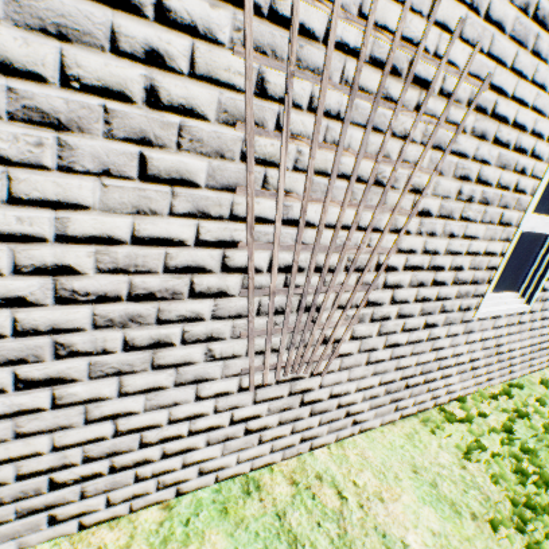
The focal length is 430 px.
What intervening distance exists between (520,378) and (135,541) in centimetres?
466

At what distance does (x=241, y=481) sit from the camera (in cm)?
256

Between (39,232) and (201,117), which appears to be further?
(201,117)

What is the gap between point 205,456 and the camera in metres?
2.33

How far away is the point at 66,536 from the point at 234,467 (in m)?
0.95

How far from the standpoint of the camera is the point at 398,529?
8.04ft

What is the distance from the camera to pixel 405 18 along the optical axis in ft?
6.09

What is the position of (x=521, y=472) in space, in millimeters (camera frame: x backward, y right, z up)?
(-3180, 1935, -1560)

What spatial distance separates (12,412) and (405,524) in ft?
7.42

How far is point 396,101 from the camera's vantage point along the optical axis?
2052 millimetres

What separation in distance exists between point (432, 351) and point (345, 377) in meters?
0.98

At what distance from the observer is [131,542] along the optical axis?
2.02m

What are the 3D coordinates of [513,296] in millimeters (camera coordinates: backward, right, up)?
(-4231, 2377, -239)

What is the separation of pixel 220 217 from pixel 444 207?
59.7 inches

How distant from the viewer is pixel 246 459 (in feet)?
8.42

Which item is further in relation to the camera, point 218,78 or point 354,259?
point 354,259

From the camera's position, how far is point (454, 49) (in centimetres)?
212

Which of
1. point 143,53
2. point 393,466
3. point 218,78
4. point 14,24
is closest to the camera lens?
point 14,24

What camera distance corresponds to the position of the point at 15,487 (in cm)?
173

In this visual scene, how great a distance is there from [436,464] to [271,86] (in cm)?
291

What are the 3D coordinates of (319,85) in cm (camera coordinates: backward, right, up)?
(-176, 18, 72)

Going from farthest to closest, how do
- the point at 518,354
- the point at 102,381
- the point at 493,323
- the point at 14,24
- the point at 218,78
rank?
the point at 518,354 > the point at 493,323 > the point at 102,381 > the point at 218,78 > the point at 14,24
